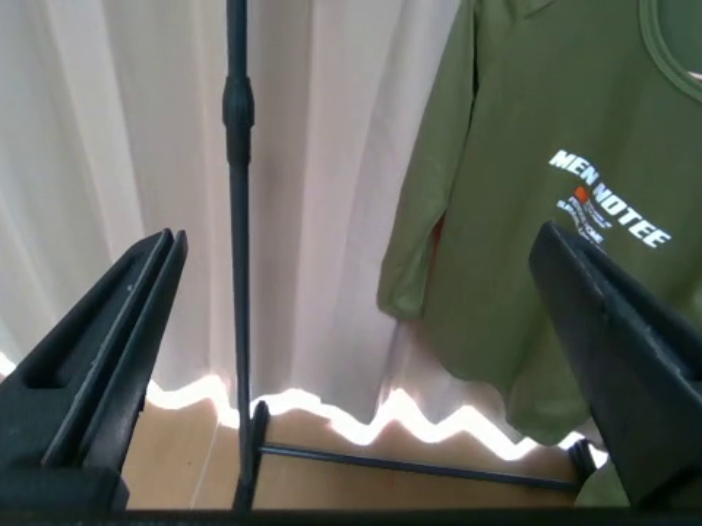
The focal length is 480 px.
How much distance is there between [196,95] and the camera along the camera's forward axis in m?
0.691

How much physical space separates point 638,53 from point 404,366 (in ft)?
2.380

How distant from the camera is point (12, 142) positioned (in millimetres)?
741

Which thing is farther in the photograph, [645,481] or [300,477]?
[300,477]

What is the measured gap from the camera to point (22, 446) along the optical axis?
0.082 metres

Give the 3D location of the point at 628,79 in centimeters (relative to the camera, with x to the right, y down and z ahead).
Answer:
(25.6, -17.0, 45.6)

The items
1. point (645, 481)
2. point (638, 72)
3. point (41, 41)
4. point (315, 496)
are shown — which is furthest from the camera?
point (315, 496)

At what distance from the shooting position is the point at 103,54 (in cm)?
60.7

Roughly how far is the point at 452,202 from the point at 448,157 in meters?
0.063

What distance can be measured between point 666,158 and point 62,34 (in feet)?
2.430

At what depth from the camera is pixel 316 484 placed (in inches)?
40.58

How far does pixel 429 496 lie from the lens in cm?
103.6

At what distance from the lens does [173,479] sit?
3.336 feet

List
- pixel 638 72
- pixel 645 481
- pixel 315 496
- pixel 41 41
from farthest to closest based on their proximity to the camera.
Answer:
pixel 315 496 > pixel 41 41 > pixel 638 72 > pixel 645 481

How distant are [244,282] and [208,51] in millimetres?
321

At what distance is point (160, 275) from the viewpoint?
0.443ft

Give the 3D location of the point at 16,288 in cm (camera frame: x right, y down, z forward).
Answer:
(-71.7, 5.5, 97.8)

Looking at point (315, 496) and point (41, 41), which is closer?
point (41, 41)

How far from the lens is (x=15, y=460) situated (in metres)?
0.081

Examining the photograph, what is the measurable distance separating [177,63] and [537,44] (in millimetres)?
461

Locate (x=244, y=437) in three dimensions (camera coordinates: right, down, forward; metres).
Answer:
(-0.197, 0.323, 0.873)

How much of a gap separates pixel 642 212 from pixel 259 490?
89.1 cm

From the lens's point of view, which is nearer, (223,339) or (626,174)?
(626,174)
